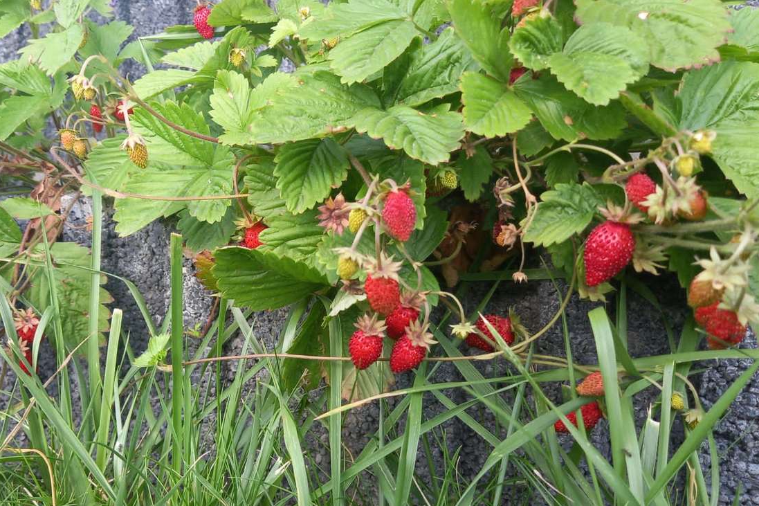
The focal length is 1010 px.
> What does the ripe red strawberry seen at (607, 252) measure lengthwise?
~0.018 m.
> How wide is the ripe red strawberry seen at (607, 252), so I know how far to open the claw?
~0.012 m.
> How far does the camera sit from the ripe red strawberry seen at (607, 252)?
~0.250 m.
